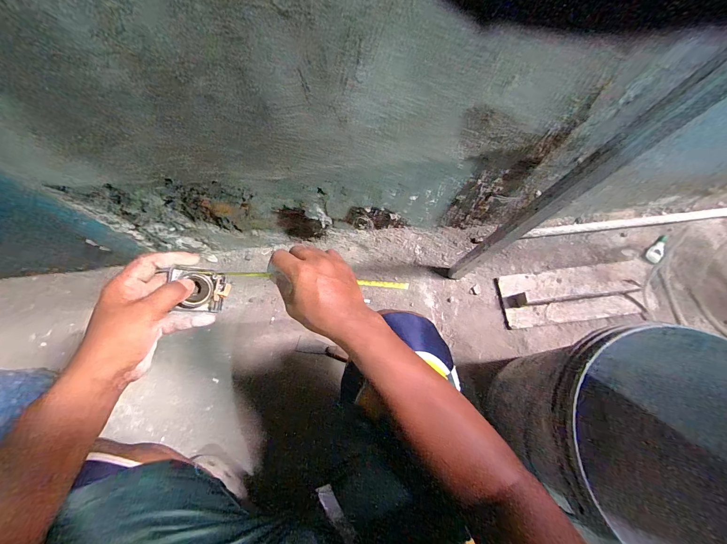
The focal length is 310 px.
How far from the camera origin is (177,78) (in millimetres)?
344

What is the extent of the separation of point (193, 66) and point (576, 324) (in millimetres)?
992

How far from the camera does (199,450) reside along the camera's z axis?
696 mm

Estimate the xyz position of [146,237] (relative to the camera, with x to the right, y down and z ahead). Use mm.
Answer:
(-492, -79, 698)

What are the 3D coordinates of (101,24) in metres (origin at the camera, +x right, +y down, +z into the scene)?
(-0.241, -0.229, 0.284)

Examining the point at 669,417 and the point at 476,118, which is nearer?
the point at 476,118

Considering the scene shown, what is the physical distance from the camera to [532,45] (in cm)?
36.4

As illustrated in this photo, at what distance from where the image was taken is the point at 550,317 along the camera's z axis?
0.829 m

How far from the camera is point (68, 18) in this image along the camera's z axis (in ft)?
0.908

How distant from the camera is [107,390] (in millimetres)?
299

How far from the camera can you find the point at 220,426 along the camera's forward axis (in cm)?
72.0

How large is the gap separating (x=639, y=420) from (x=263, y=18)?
0.895m

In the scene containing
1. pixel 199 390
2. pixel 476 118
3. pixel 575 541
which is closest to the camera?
pixel 575 541

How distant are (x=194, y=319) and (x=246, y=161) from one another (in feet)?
0.872

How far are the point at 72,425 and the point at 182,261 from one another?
0.187 meters

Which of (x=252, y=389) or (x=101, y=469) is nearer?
(x=101, y=469)

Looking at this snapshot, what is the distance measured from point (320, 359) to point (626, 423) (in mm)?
666

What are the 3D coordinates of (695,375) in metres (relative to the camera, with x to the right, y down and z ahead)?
(0.515, 0.162, 0.479)

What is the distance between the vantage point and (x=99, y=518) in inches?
12.27

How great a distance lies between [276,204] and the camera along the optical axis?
64.7 centimetres

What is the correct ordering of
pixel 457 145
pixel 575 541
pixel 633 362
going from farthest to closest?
pixel 633 362, pixel 457 145, pixel 575 541

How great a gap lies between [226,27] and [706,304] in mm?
1285

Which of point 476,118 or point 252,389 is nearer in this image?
point 476,118
